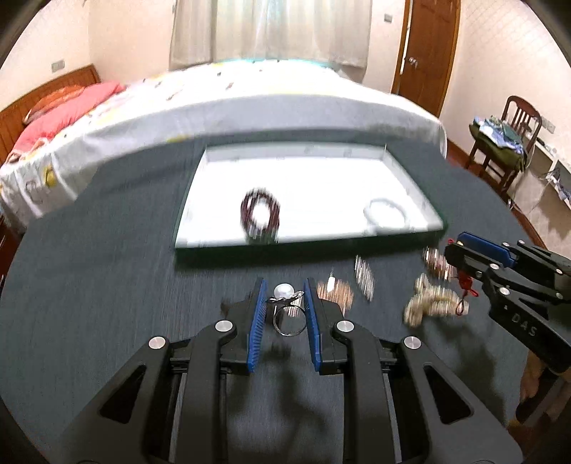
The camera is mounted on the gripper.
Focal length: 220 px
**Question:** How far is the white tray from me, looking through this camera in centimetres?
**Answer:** 30.4 cm

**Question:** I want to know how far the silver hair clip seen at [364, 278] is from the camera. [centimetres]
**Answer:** 20.8 cm

